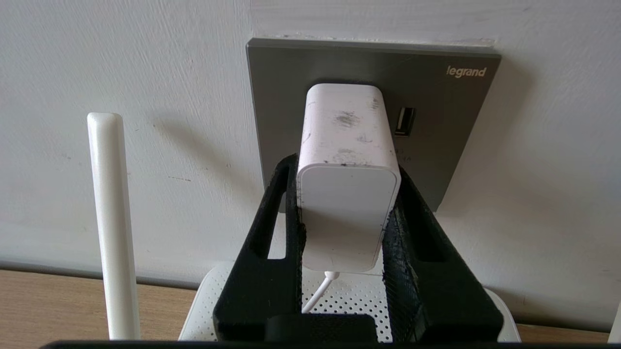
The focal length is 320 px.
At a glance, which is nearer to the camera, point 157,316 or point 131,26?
point 131,26

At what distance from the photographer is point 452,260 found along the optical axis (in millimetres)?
79

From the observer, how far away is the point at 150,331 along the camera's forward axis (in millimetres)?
253

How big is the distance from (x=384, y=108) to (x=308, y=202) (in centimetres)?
4.6

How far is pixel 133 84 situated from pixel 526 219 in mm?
236

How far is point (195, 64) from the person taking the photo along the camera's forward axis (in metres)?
0.142

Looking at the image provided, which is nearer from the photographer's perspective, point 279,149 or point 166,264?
point 279,149

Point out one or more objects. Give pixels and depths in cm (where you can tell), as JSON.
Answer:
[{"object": "grey socket", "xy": [437, 121], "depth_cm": 13.5}, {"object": "white adapter", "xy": [346, 193], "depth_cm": 9.7}, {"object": "router", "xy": [349, 300]}]

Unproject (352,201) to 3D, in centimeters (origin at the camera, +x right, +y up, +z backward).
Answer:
(1.3, -0.7, -9.9)

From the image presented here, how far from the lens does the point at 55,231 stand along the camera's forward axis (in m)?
0.233

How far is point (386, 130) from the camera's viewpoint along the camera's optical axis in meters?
0.106

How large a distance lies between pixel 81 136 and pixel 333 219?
0.157 meters

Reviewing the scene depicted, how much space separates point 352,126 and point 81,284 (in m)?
0.261

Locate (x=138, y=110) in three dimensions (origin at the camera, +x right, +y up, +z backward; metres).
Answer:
(-0.088, 0.035, -0.160)

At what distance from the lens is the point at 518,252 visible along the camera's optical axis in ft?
0.712

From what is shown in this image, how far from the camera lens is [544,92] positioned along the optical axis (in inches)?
5.59

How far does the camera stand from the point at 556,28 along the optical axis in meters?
0.125
